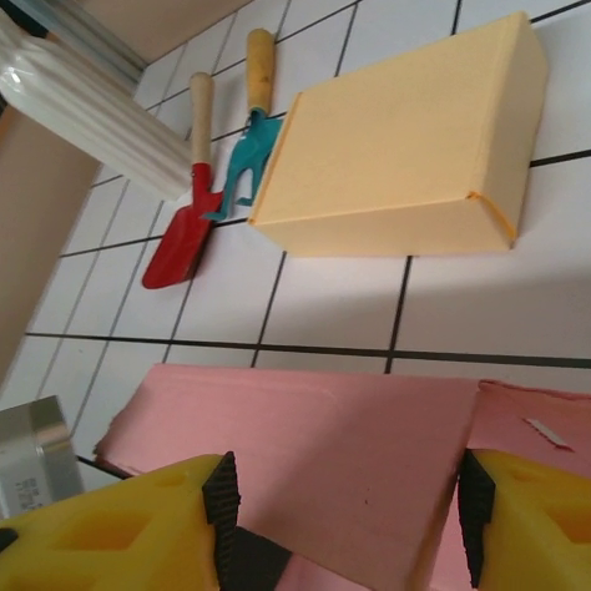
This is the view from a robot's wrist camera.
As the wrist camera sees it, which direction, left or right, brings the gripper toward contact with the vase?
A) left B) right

A

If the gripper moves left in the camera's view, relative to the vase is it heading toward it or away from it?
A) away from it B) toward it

B

